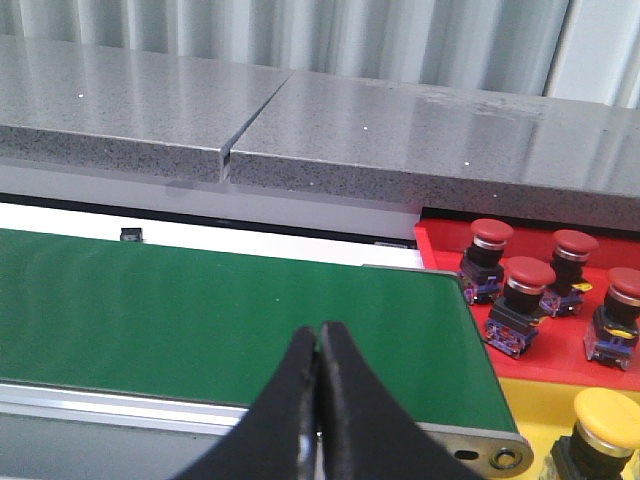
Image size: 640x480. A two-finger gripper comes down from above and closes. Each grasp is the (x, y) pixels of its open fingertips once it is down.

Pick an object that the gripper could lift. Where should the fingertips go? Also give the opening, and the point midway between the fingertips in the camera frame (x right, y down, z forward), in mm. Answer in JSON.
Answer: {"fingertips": [[490, 285], [555, 314]], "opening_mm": 52, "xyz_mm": [164, 57, 397]}

